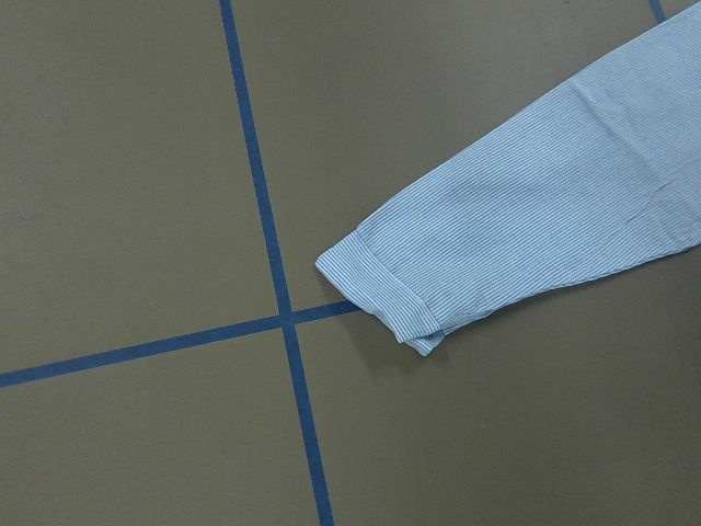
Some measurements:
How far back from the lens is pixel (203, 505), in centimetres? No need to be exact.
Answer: The depth is 36 cm.
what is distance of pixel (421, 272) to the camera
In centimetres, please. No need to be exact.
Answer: Somewhere near 41 cm.
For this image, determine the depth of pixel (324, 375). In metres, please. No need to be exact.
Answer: About 0.39 m from the camera.
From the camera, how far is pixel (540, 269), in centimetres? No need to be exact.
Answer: About 41 cm.
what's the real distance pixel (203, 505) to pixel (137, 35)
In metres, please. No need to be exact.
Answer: It comes to 0.39 m.
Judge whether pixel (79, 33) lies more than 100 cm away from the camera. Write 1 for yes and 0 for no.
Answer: 0
